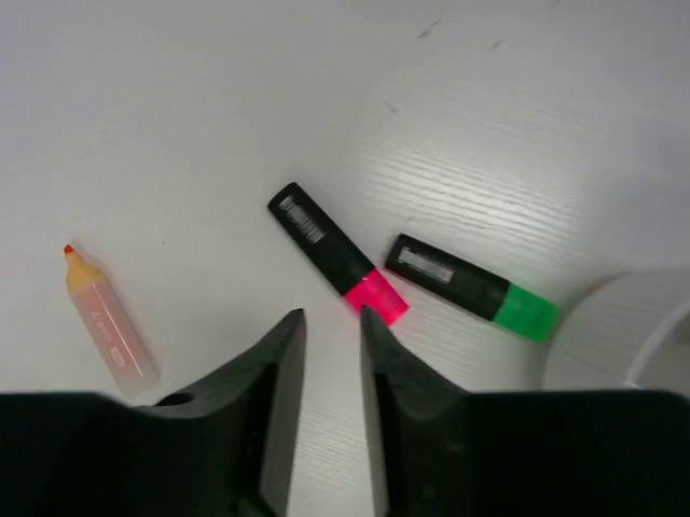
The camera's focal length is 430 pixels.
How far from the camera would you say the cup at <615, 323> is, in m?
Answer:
0.198 m
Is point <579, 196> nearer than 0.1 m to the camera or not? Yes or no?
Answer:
no
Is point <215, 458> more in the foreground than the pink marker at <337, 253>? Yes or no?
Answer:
yes
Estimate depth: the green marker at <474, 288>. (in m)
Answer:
0.249 m
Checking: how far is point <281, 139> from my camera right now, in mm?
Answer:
265 mm
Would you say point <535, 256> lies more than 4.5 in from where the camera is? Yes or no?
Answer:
yes
